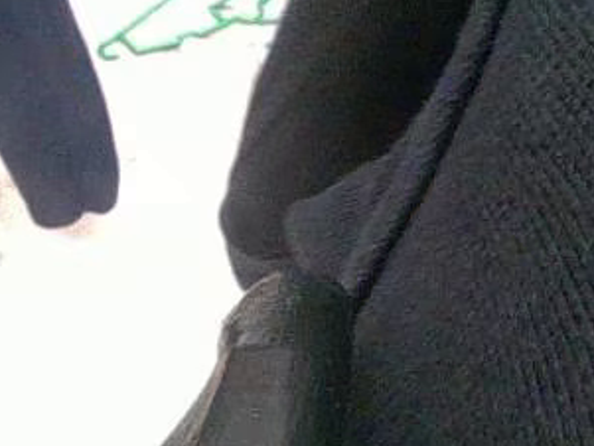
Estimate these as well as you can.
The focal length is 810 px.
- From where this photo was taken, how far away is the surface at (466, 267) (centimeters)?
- 8.3 centimetres
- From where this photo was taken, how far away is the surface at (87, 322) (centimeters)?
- 86.9 centimetres
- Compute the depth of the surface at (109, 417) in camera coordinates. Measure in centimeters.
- 81.4 centimetres
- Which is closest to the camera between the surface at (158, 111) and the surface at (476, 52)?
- The surface at (476, 52)
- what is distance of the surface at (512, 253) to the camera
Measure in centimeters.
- 7.6 centimetres
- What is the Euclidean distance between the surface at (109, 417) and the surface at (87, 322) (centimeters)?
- 10.9 centimetres
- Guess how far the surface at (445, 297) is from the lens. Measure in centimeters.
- 8.5 centimetres
